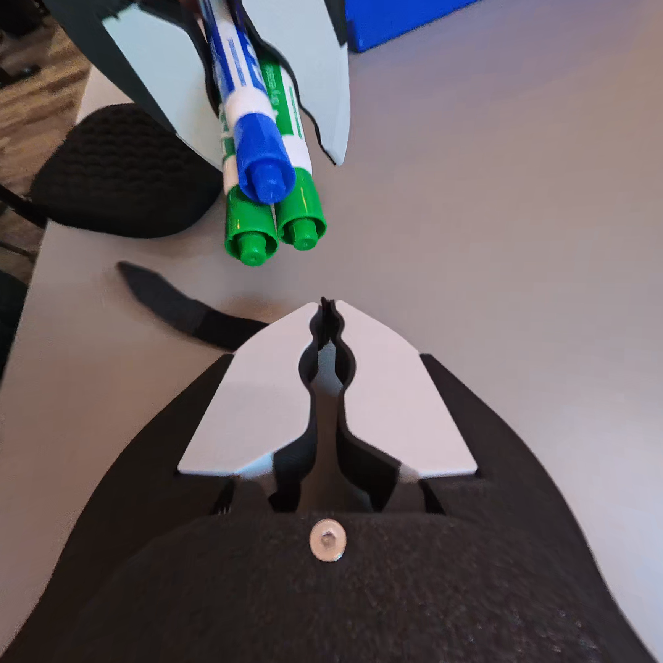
Q: Which lies at the greater depth: point (360, 401) or the black strap at (183, 307)?
A: Looking at point (360, 401) and the black strap at (183, 307), the one further back is the black strap at (183, 307).
Q: camera to the green caps at (250, 236) longer than camera to the grey table at (516, 236)?
A: no
Q: What distance is point (354, 153) from the camera at?
A: From the lens, point (354, 153) is about 0.216 meters away.
Q: how far is it the green caps at (250, 236) to the grey table at (516, 236)
A: The vector from the green caps at (250, 236) to the grey table at (516, 236) has a length of 0.144 meters.
Q: Can you estimate how far point (360, 401) is from the black strap at (183, 307)?
A: Between the black strap at (183, 307) and point (360, 401), the distance is 0.161 meters.
